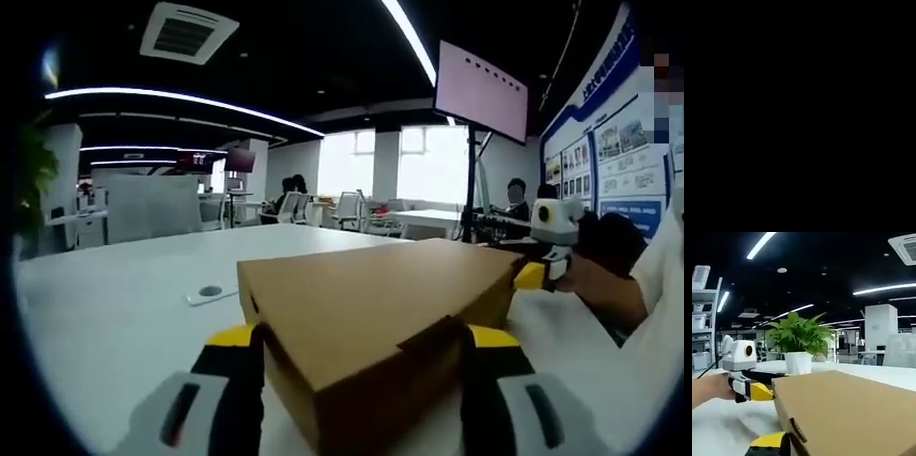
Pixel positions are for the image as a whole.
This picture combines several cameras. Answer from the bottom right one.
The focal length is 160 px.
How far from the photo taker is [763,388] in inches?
9.53

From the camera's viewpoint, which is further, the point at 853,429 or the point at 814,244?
the point at 814,244

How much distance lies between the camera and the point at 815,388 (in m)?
0.20

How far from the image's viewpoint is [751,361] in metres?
0.34

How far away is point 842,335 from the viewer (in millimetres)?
5537

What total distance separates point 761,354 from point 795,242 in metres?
4.41

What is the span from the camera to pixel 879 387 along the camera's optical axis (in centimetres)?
17.1

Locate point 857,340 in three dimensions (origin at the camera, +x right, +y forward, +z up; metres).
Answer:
(1.959, 5.453, 0.151)

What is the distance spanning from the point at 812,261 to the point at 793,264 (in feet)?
1.32

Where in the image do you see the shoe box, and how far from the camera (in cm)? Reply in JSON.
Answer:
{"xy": [866, 440], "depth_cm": 7.3}

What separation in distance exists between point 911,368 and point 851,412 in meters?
0.96

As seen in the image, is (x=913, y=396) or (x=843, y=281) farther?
(x=843, y=281)

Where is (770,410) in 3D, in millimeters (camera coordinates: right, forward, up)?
(-100, 380, -166)

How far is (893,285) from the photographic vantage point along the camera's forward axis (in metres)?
3.30

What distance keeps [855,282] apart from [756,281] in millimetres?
2539

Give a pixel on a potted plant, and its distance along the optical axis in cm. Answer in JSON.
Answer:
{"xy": [797, 340], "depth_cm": 75.6}

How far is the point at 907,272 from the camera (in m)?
2.60

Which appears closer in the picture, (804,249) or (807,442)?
(807,442)

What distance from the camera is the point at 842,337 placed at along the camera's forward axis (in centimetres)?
553.8
